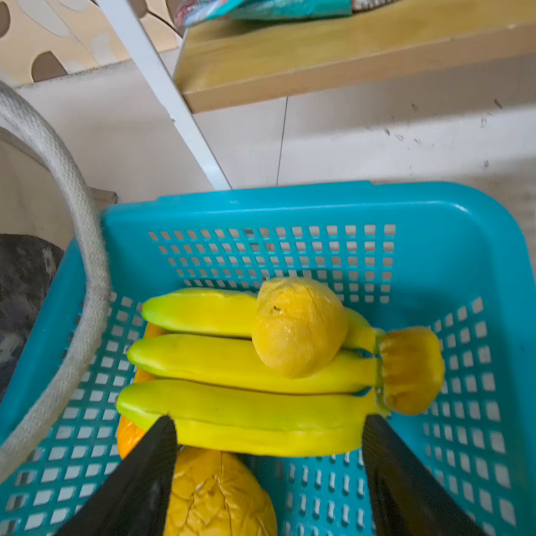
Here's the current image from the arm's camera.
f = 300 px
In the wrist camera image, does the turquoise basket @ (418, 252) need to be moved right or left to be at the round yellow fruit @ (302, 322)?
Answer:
Left.
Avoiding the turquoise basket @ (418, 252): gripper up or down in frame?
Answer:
Down.
